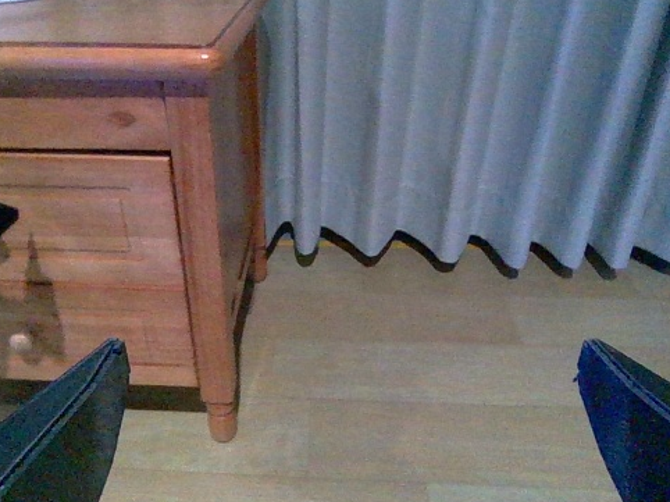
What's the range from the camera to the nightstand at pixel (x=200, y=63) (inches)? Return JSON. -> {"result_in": 17.1}
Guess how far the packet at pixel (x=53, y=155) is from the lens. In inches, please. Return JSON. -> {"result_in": null}
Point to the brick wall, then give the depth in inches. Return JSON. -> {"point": null, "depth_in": null}
